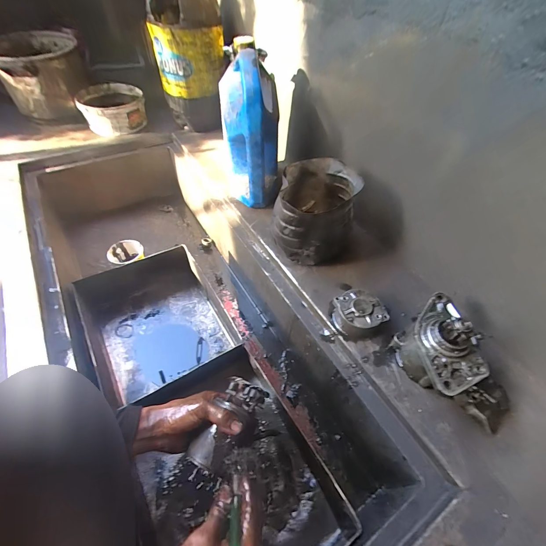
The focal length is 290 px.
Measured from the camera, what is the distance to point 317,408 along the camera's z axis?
63.0 cm

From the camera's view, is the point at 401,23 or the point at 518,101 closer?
the point at 518,101

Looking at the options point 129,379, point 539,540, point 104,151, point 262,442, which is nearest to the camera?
point 539,540

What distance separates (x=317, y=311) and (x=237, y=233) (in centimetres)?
29.9

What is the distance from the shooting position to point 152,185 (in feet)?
3.290

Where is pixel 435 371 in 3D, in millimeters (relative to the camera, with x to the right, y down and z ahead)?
(226, 136, 396)

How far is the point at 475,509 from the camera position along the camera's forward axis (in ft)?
1.206

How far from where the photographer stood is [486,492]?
37.9 centimetres

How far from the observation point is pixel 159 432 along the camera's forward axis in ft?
1.279

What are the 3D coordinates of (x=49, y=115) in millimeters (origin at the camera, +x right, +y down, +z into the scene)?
(-703, -496, 898)

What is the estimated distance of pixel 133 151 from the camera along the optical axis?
0.936 metres

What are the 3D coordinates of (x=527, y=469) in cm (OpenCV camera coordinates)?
(35.2, 27.2, 39.4)

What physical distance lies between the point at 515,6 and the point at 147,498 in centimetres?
86.0

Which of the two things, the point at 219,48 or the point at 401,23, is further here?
the point at 219,48

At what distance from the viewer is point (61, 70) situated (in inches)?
33.05

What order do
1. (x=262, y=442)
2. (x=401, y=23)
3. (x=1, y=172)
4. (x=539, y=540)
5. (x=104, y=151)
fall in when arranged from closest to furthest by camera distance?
(x=539, y=540) < (x=401, y=23) < (x=262, y=442) < (x=1, y=172) < (x=104, y=151)

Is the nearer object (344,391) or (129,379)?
(344,391)

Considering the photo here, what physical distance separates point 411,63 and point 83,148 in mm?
907

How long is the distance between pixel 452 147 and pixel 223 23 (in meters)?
0.755

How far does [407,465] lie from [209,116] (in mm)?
989

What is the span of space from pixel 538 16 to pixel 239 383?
0.587 m

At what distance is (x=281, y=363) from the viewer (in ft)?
2.255

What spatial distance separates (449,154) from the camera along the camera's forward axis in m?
0.466
